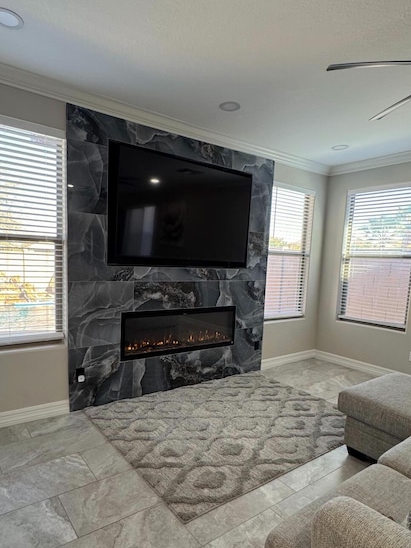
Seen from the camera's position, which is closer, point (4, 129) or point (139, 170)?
point (4, 129)

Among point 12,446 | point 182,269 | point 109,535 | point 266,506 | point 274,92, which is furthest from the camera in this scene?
point 182,269

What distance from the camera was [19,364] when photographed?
266 cm

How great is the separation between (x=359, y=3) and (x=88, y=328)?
9.32ft

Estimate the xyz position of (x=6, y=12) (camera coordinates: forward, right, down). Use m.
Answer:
(1.97, -1.13, -1.45)

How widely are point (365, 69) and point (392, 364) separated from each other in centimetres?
337

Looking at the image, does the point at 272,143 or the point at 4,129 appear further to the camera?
the point at 272,143

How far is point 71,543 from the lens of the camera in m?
1.53

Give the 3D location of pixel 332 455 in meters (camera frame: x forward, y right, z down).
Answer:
(2.51, 0.91, 1.34)

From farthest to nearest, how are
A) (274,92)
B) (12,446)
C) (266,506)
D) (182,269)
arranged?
1. (182,269)
2. (274,92)
3. (12,446)
4. (266,506)

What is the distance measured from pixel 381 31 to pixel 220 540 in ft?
9.56

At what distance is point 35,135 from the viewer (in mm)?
2747

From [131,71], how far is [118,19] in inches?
21.9

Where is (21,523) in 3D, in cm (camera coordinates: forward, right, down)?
(162, -97, 131)

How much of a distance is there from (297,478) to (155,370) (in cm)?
172

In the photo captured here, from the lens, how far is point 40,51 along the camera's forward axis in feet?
7.70

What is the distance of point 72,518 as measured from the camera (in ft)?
5.54

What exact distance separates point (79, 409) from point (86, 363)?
0.42 m

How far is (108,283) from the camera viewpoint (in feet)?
10.3

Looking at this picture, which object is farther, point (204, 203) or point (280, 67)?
point (204, 203)

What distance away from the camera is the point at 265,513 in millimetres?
1855

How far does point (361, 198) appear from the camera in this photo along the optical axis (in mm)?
4874

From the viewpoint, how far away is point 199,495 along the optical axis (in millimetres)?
1944
